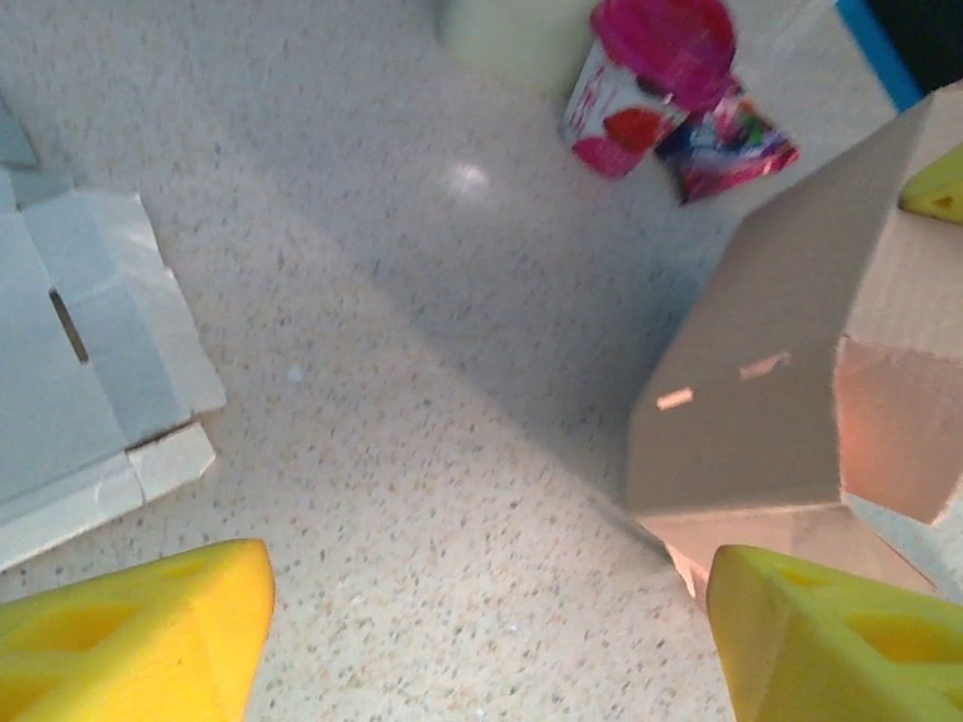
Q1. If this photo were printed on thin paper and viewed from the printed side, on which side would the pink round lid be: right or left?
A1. right

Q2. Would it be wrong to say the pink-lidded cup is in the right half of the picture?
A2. no

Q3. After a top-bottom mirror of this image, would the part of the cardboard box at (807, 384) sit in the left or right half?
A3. right

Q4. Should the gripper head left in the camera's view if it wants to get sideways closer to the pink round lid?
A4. no

